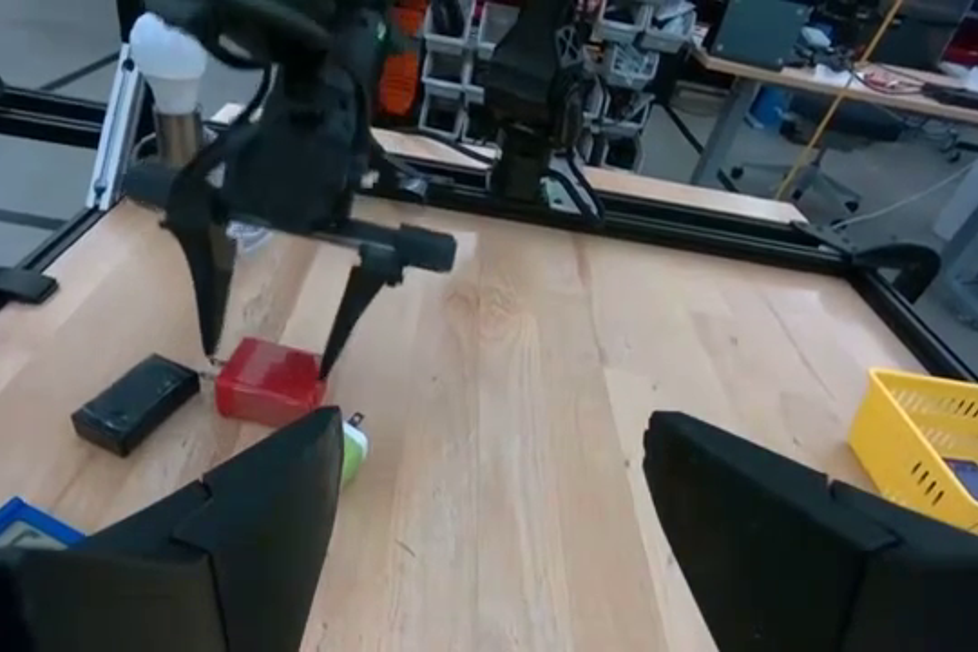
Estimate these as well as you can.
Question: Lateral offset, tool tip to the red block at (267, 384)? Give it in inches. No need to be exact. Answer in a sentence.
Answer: Seen from the wrist camera, the red block at (267, 384) is offset from the fingertips by 4 inches left.

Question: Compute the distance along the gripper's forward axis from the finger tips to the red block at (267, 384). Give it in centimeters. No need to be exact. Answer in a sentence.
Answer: Looking down the gripper's axis, the fingertips are behind the red block at (267, 384) by 21 centimeters.

